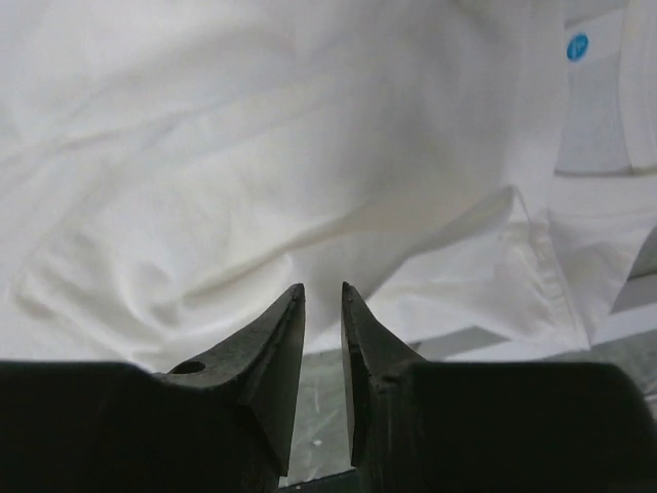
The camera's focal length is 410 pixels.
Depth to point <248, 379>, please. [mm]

66 millimeters, roughly.

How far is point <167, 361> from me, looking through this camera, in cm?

Roughly 19.8 centimeters.

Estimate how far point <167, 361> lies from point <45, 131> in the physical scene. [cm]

They're about 11.6 centimeters apart.

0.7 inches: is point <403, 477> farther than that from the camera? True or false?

True

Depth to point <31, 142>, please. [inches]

Looks like 5.2 inches.

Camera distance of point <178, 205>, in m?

Looks like 0.154 meters.

